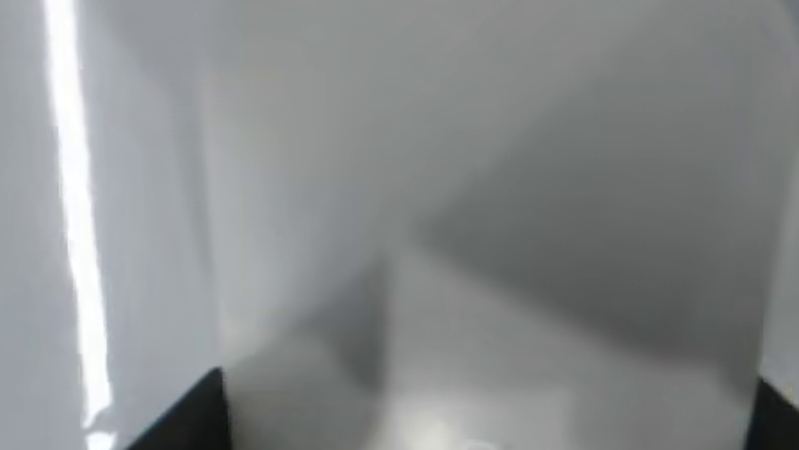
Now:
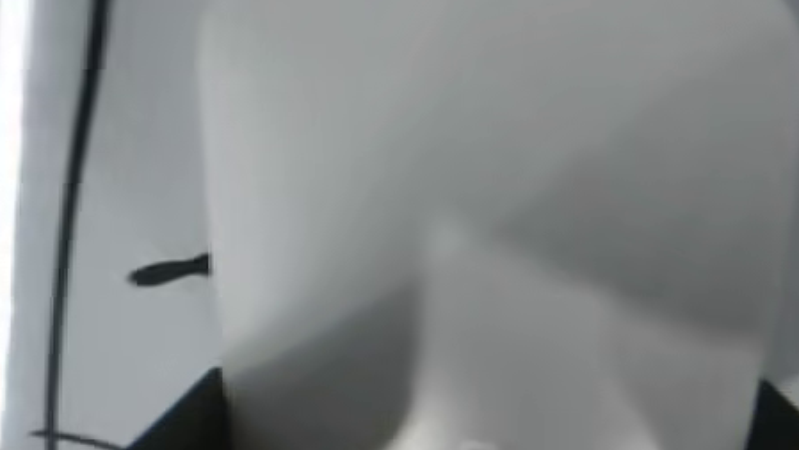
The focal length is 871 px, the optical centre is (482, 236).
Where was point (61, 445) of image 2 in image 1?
out of view
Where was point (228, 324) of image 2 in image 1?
moved
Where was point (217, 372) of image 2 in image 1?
on the gripper
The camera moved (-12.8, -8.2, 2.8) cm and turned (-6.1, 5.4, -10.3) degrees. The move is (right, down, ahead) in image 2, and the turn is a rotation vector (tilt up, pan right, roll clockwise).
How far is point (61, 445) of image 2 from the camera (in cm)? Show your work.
In image 1: out of view, so can't triangulate
Depth by eye ≈ 16.1 cm
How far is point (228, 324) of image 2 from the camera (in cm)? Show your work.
In image 1: it moved, so can't triangulate
Depth by eye ≈ 10.0 cm
